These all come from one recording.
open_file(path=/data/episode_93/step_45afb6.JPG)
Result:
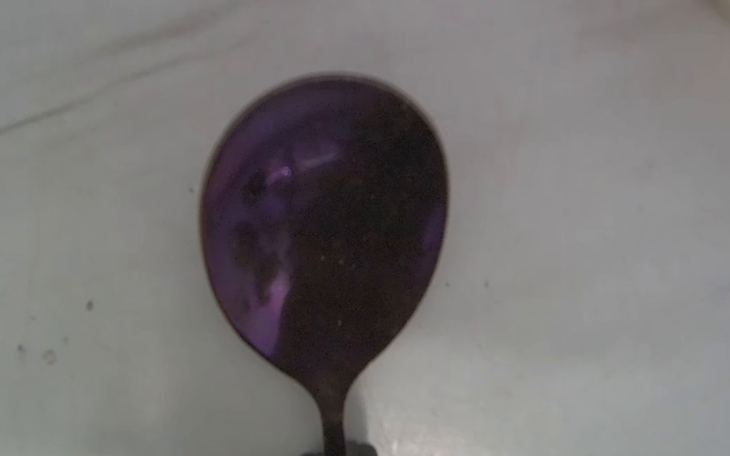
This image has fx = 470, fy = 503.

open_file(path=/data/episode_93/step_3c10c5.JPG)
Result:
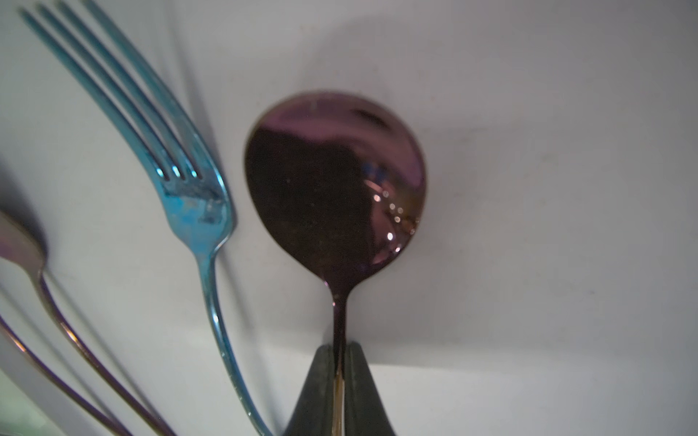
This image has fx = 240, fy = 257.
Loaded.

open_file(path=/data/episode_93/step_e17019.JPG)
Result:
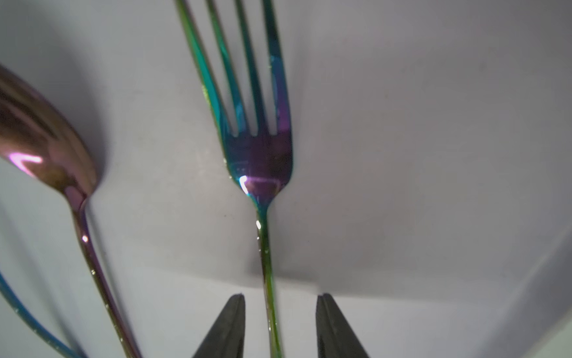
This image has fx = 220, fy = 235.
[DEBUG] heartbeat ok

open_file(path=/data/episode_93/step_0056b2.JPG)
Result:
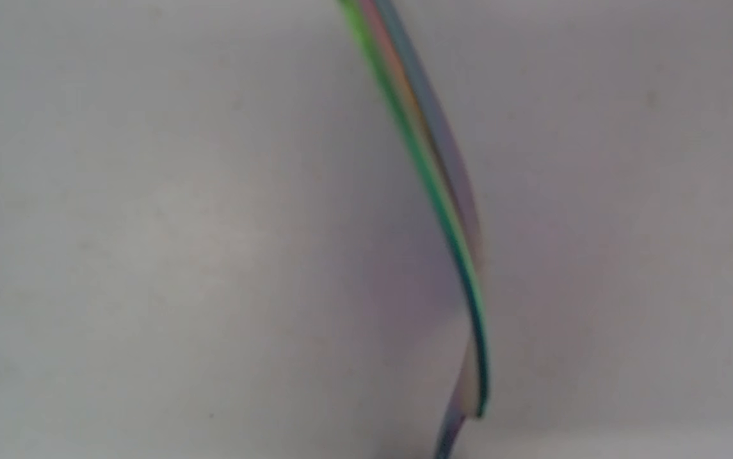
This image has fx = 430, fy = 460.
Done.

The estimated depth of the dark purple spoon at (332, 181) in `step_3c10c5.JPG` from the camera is 0.059 m.
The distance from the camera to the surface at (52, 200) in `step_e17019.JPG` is 0.089 m.
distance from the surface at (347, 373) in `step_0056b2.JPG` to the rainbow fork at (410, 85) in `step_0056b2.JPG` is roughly 0.049 m
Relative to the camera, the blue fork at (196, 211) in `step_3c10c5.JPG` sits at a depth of 0.074 m.
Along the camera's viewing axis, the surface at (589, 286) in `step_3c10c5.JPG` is 0.067 m out.
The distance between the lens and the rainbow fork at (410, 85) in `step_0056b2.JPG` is 0.061 m.
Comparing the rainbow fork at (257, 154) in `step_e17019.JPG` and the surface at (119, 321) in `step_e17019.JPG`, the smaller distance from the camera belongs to the rainbow fork at (257, 154) in `step_e17019.JPG`.
